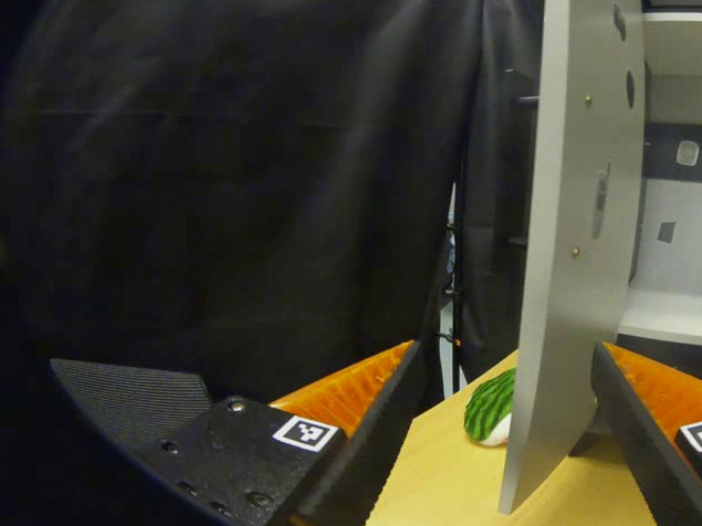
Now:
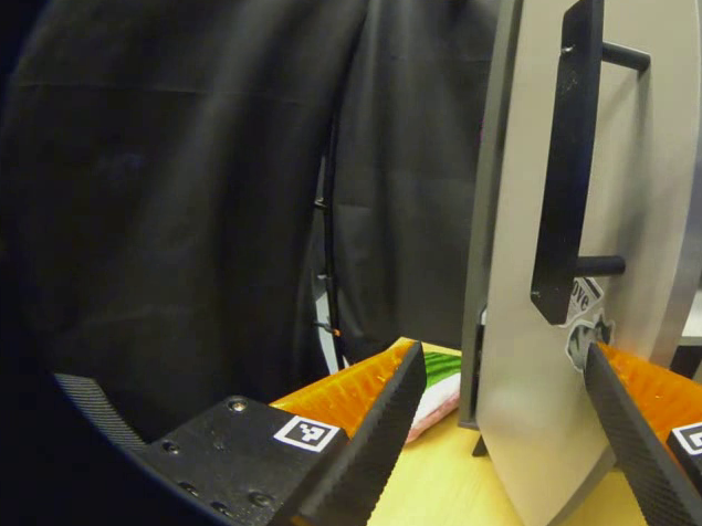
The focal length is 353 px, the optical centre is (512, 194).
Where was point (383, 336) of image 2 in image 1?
[499, 347]
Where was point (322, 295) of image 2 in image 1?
[446, 308]
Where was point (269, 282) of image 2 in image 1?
[400, 293]
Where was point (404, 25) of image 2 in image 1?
[517, 59]
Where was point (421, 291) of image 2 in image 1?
hidden
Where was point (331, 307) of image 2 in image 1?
[455, 320]
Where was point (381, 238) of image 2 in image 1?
[509, 256]
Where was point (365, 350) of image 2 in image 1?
[483, 360]
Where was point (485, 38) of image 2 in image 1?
hidden
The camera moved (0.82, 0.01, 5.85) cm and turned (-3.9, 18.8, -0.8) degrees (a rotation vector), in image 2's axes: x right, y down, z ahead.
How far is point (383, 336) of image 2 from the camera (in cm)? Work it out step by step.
Match in image 1: (499, 347)
Lens distortion: too large to triangulate
Estimated depth: about 75.7 cm
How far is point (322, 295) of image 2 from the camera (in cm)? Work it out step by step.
Match in image 1: (446, 308)
Lens distortion: too large to triangulate
Estimated depth: about 73.1 cm
